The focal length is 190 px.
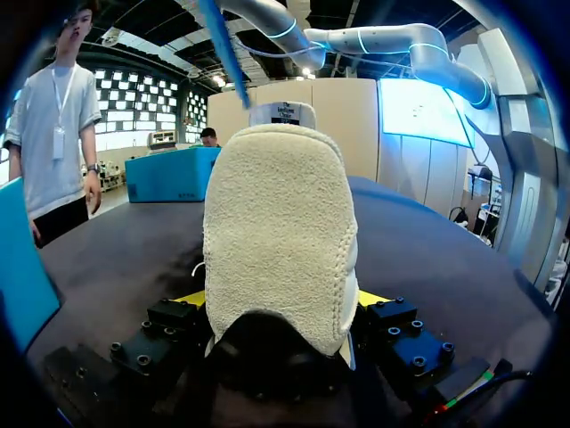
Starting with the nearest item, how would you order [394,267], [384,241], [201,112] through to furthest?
[394,267]
[384,241]
[201,112]

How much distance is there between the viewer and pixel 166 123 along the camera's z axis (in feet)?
16.59

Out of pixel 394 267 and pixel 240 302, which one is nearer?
pixel 240 302

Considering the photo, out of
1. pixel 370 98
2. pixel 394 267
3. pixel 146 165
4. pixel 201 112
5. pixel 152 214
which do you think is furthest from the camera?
pixel 201 112

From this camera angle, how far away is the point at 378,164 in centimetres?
196.8

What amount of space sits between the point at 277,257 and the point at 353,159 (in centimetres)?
226.1

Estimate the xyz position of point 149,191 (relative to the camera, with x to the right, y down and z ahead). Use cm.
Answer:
(-39.7, -8.0, 45.1)

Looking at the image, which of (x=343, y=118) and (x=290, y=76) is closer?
(x=343, y=118)

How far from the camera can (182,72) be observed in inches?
168.45

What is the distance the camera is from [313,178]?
6.2 centimetres

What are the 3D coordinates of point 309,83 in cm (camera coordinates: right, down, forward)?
(32.3, -167.6, 188.8)

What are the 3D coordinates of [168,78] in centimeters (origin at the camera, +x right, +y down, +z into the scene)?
(-403.1, -493.2, 428.8)

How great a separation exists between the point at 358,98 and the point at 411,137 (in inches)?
32.49

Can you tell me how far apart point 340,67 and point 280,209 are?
5.56 m

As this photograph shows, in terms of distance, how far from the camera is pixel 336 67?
11.789 feet

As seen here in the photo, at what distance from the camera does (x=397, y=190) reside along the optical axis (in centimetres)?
200.9

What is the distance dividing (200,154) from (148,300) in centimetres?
39.0

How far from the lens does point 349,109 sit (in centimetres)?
185.3

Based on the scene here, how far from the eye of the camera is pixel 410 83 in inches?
48.63

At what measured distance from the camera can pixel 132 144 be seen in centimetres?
414.9

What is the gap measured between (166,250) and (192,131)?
6902 millimetres

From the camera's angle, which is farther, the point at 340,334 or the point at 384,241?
the point at 384,241

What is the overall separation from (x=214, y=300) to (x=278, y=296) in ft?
0.08
